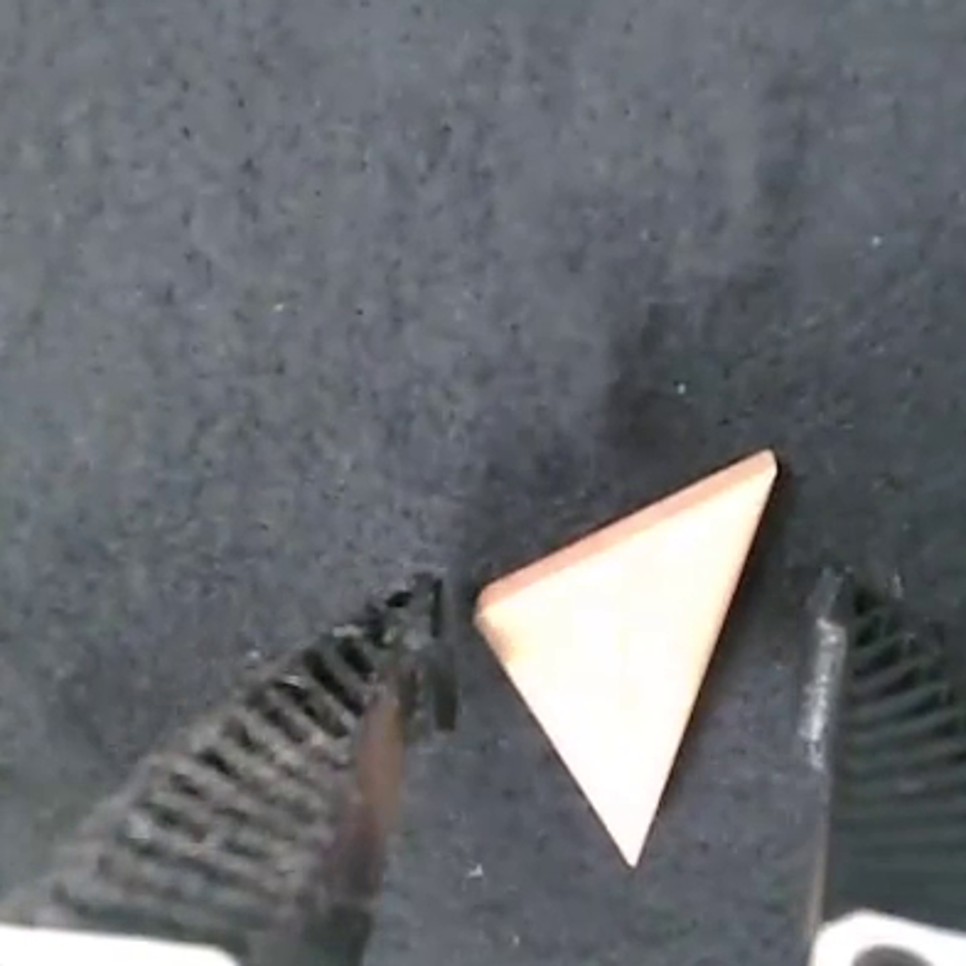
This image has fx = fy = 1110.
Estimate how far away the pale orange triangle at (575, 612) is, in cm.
12.5
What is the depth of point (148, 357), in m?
0.125
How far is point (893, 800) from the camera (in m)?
0.091
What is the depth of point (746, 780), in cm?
13.3
